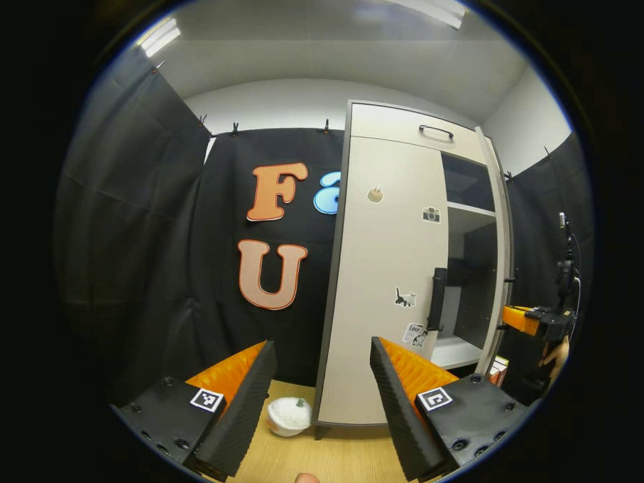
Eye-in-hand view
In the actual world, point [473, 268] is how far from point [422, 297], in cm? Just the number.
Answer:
38.0
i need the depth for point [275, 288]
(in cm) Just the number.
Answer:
102.9
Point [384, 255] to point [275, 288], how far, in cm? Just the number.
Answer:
70.3
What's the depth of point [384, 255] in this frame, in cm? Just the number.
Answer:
46.0
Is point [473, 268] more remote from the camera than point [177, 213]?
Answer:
No.
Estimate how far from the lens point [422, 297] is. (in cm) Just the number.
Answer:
43.3
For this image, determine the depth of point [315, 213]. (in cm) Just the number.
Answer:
103.4
